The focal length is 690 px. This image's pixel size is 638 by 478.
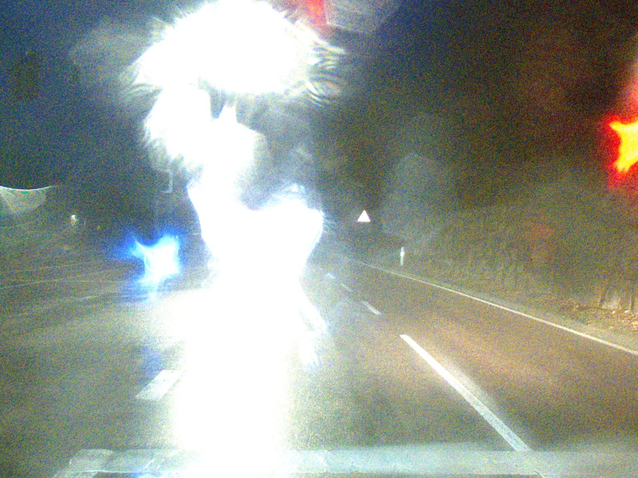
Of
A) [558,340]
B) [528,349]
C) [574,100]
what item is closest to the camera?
[528,349]

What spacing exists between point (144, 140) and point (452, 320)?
11.2 m

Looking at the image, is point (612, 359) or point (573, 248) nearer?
point (612, 359)

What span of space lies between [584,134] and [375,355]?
57.1 ft

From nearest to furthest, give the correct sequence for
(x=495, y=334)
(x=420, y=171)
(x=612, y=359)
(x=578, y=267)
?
(x=612, y=359) → (x=495, y=334) → (x=578, y=267) → (x=420, y=171)

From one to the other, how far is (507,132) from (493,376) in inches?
980

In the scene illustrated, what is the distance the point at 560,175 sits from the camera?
25.9 m

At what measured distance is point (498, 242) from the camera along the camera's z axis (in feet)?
67.6

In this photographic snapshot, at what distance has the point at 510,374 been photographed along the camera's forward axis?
796 centimetres

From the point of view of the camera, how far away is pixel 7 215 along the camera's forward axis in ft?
133

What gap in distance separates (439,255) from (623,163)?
26.5ft

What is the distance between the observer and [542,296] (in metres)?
15.7

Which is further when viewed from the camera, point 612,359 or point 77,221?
point 77,221

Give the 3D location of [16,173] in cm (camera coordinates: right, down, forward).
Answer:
(-1781, -366, 4092)

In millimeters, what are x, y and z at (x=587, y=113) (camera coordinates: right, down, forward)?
(9245, -4131, 23513)

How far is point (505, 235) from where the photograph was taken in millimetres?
20250

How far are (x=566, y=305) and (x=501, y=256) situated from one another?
5912mm

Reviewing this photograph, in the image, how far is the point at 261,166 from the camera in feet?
92.5

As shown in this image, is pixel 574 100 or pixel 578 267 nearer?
pixel 578 267

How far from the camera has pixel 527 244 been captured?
1879cm

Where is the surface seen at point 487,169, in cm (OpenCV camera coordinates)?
(836, -331, 3395)

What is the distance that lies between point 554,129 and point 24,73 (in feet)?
60.8

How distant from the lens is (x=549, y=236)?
17.0 m
